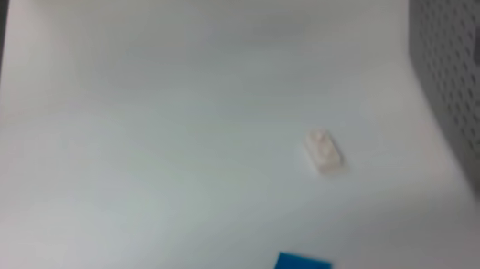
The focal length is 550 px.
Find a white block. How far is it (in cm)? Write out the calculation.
Position in the image: (322, 150)
Endpoints: (310, 157), (333, 145)
Size in the image = √((333 − 310)² + (157 − 145)²) = 26 px
True size ≈ 1.8 cm
Distance = focal length × true size ÷ size in the image = 550 × 1.8 ÷ 26 = 38.1 cm
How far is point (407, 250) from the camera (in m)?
0.327
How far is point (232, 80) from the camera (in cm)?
46.1
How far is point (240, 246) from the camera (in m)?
0.359
